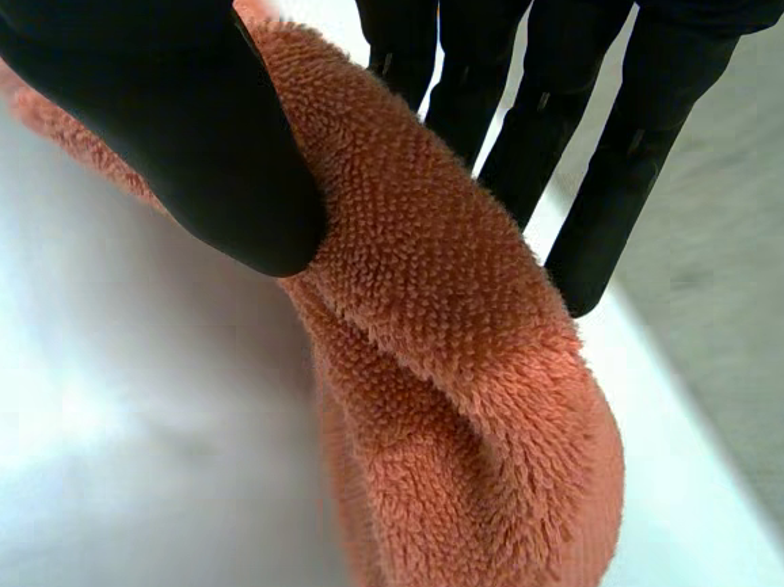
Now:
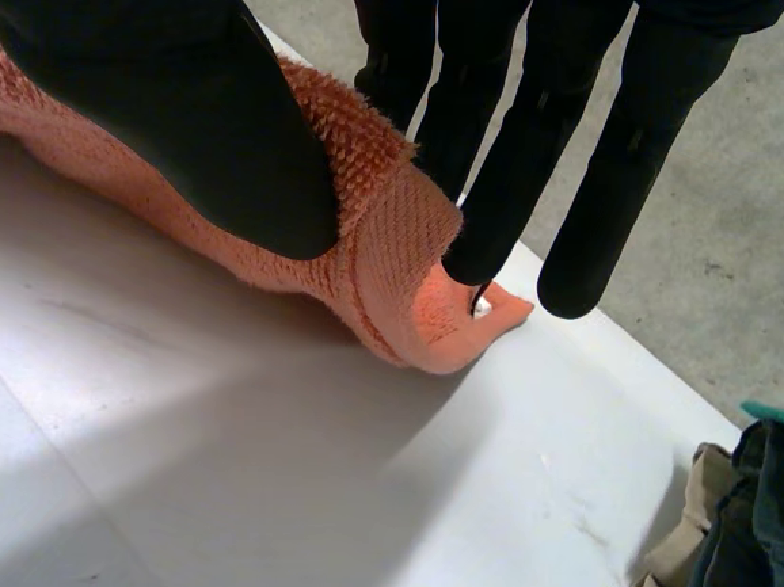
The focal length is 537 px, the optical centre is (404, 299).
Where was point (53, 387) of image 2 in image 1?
[116, 497]
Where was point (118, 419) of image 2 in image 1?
[151, 533]
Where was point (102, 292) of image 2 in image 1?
[183, 405]
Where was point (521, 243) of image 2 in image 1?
[650, 343]
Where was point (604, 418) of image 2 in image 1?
out of view
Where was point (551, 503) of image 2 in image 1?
out of view
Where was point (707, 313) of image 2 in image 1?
out of view
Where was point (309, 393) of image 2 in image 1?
[316, 525]
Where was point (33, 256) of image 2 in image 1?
[144, 367]
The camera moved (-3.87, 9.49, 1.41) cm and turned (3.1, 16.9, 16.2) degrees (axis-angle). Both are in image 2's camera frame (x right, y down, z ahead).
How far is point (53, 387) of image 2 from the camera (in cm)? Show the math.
Match in image 1: (116, 497)
Lens distortion: small
Corrected for the turn = (116, 497) rotated by (-3.1, -16.9, -16.2) degrees = (-47, 699)
Shift in y = 699 − 387 = 312 px
Pixels from centre = 699 − 299 = 400 px
Depth = (focal length × move down − pixels from centre × move ahead) / shift = (537 × 9.49 − 400 × 1.41) / 312 = (5096.13 − 564) / 312 = 4532.13 / 312 = 14.5 cm
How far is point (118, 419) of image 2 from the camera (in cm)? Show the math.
Match in image 1: (151, 533)
Lens distortion: small
Corrected for the turn = (151, 533) rotated by (-3.1, -16.9, -16.2) degrees = (15, 721)
Shift in y = 721 − 419 = 302 px
Pixels from centre = 721 − 299 = 422 px
Depth = (focal length × move down − pixels from centre × move ahead) / shift = (537 × 9.49 − 422 × 1.41) / 302 = (5096.13 − 595.02) / 302 = 4501.11 / 302 = 14.9 cm
